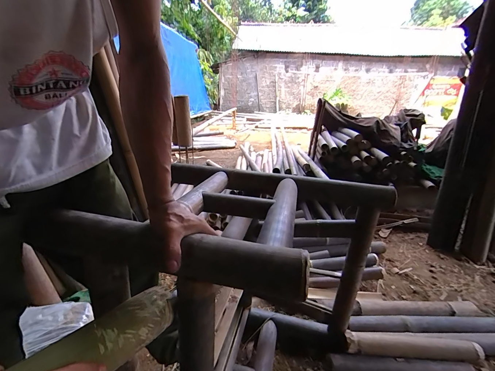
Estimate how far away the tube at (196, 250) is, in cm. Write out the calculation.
Endpoints: (34, 221), (308, 277)
Real size ≈ 42.9 cm
Size in the image = √((308 - 34)² + (277 - 221)²) = 280 px
Focal length ≈ 240 px
Distance from the camera = focal length · real size / size in the image = 240 · 42.9 / 280 = 36.8 cm
